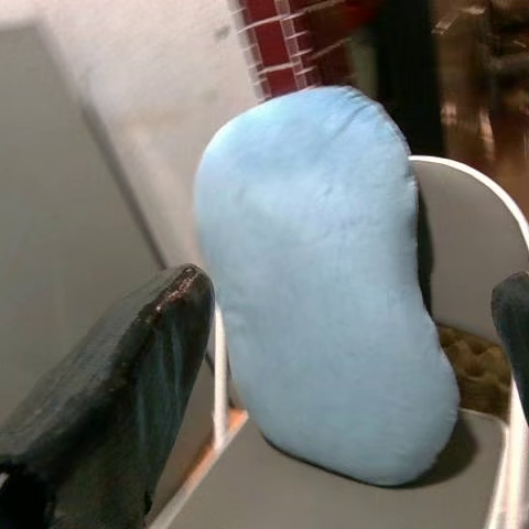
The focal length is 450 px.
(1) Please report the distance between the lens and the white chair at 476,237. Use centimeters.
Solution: 47.3 centimeters.
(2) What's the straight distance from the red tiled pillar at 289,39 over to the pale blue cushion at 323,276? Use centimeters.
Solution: 28.1 centimeters.
